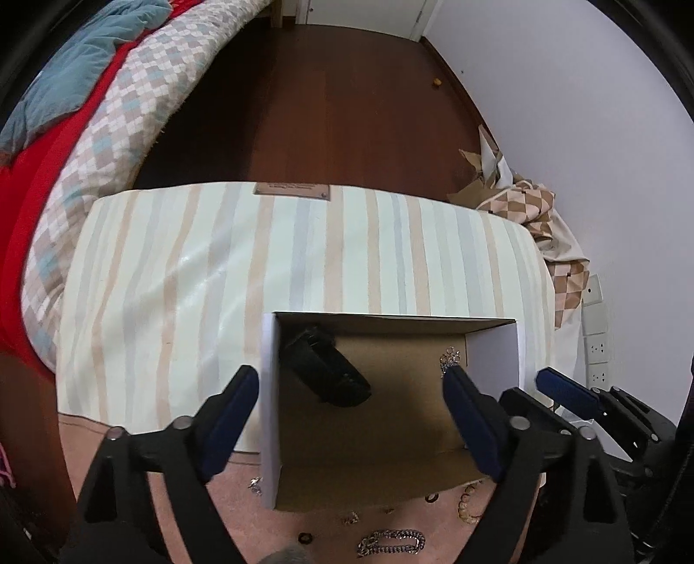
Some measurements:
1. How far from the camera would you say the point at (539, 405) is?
Its depth is about 106 mm.
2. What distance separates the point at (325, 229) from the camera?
I'd estimate 232 mm.
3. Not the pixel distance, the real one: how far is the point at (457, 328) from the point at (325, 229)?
It's about 140 mm.
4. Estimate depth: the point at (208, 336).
Depth: 189 mm.
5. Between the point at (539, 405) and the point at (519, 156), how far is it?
Best guess: 1076 mm.
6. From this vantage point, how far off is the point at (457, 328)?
Roughly 195 mm from the viewpoint.
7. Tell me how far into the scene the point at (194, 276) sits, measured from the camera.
It's roughly 198 mm from the lens.
